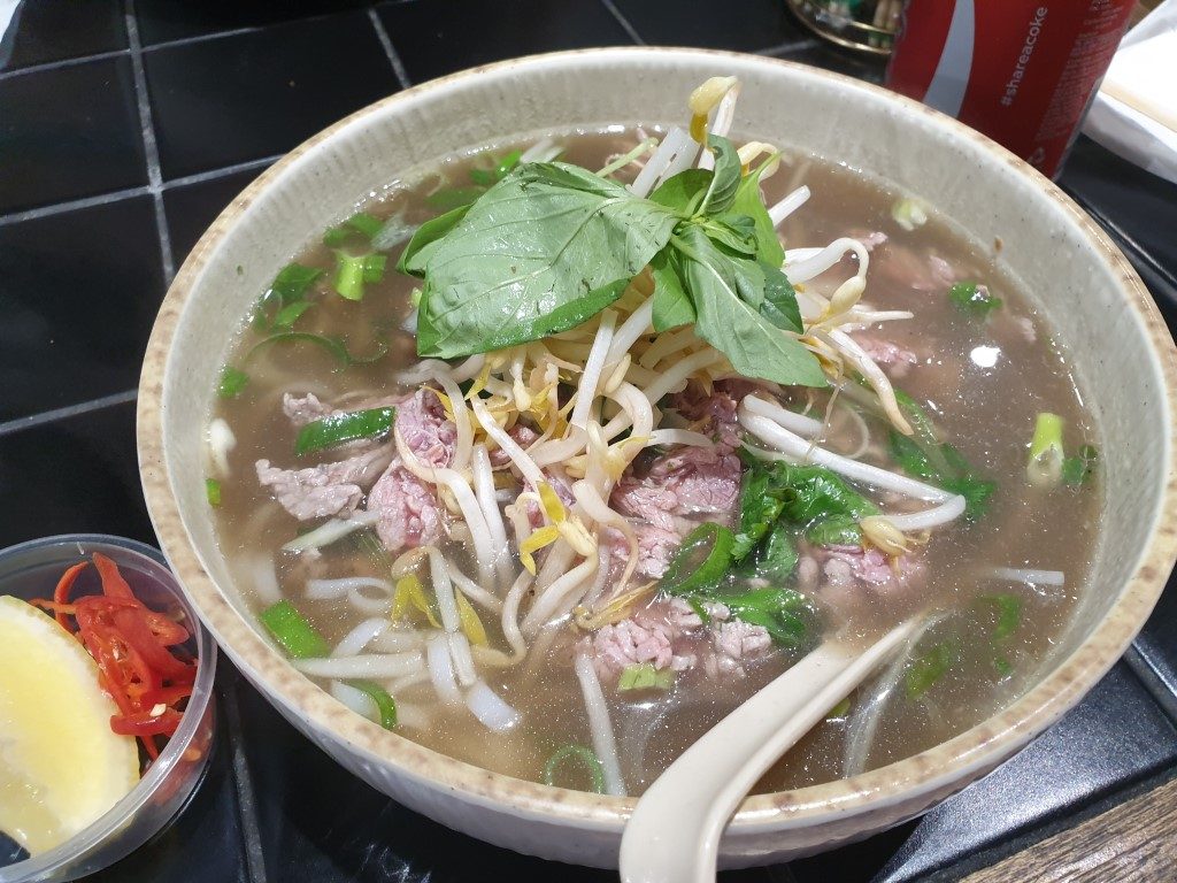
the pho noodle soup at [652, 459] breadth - 186 mm.
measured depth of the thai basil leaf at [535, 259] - 252 mm.
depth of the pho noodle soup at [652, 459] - 272 mm.
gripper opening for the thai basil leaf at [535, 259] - 32 mm.
